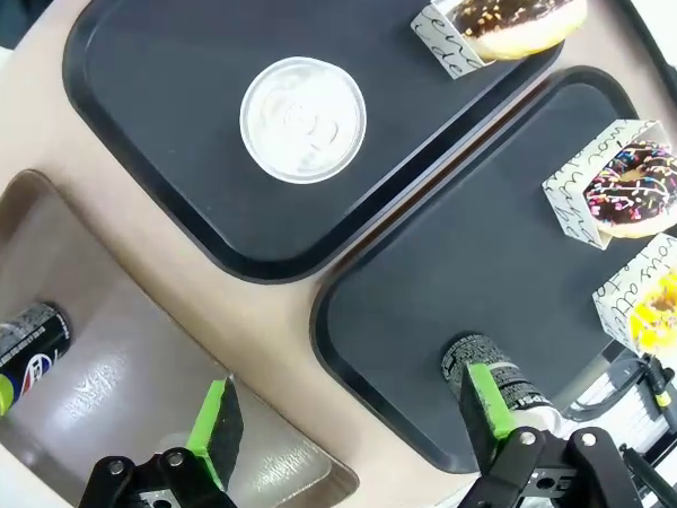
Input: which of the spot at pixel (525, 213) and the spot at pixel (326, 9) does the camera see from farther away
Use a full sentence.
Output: In this photo, of the spot at pixel (525, 213) and the spot at pixel (326, 9), the more distant one is the spot at pixel (525, 213).
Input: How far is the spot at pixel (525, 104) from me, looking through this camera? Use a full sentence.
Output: The distance between the lens and the spot at pixel (525, 104) is 27.8 cm.
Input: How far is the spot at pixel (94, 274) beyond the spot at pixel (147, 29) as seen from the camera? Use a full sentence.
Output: Relative to the spot at pixel (147, 29), the spot at pixel (94, 274) is further back by 4.1 cm.
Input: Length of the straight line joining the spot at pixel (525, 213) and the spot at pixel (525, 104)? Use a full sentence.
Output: Taking depth into account, the spot at pixel (525, 213) and the spot at pixel (525, 104) are 8.7 cm apart.
